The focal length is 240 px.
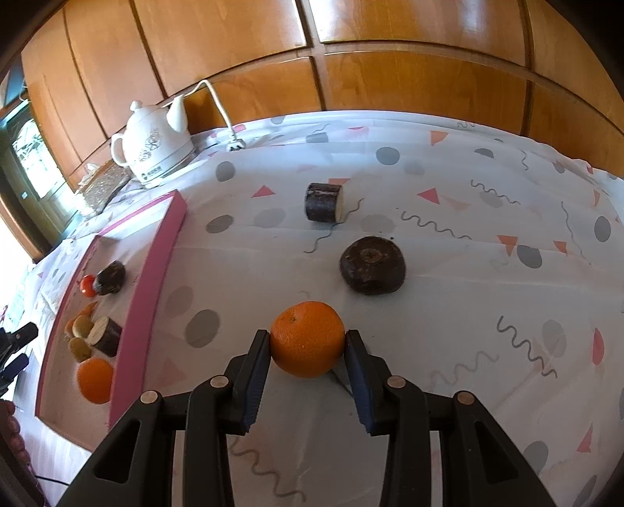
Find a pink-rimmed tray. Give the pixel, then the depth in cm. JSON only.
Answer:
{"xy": [148, 265], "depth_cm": 18.0}

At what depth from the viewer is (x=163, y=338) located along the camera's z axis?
15.9 centimetres

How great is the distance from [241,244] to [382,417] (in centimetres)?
18.4

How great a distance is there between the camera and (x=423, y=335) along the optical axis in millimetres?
131

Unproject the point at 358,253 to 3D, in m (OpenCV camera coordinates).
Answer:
(0.034, -0.012, 0.154)

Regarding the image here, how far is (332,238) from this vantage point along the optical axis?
0.198 meters

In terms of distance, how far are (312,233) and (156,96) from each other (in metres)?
0.589

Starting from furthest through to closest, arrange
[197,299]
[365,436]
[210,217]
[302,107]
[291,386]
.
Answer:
1. [302,107]
2. [210,217]
3. [197,299]
4. [291,386]
5. [365,436]

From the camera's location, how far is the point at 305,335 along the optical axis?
108 millimetres

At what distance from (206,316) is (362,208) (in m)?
0.166

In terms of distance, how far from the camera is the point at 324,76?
1.037 ft

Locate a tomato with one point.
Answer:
[87,283]

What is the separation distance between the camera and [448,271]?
0.511 ft

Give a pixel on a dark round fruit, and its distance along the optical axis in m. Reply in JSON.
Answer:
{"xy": [371, 264], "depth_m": 0.148}

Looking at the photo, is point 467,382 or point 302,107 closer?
point 467,382

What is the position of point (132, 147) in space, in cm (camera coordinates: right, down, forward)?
(-34.7, -24.7, 33.7)

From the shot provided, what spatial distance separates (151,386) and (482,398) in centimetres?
21.8

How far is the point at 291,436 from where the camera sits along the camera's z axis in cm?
10.7

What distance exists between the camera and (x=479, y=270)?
14.9 centimetres

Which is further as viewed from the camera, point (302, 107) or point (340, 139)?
point (302, 107)
